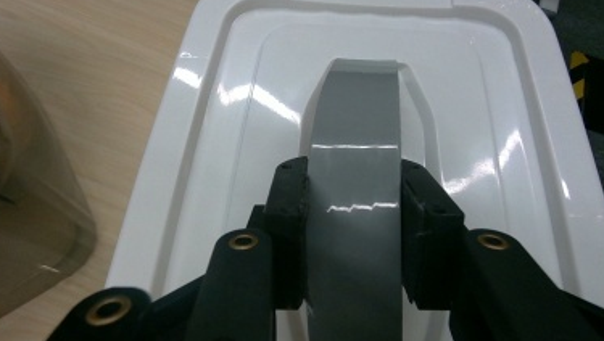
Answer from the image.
Of the white lid at (x=492, y=131) and point (x=590, y=26), the lower depth value goes to the white lid at (x=492, y=131).
Of point (x=591, y=250) and point (x=97, y=0), the lower depth value goes to point (x=591, y=250).
Of point (x=266, y=174) and point (x=472, y=29), the lower depth value goes to point (x=266, y=174).
Of point (x=150, y=53) and point (x=541, y=148), the lower depth value goes to point (x=541, y=148).
The real-world distance between point (x=266, y=174) and the white lid at (x=492, y=131) is approximately 98 mm.
The distance separating point (x=97, y=0) and point (x=472, y=29) is roughly 369 mm.
The straight-line distance between point (x=150, y=53) and point (x=541, y=148) is 327 mm.
